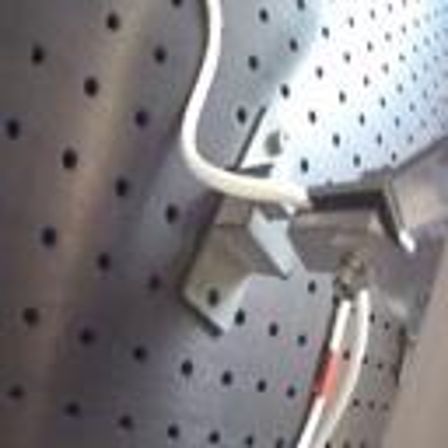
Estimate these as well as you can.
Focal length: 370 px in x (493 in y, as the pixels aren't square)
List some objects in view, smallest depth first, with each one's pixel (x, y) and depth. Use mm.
1. white cable: [264, 190], 135 mm
2. gray metal bracket: [246, 239], 159 mm
3. white cable: [313, 425], 215 mm

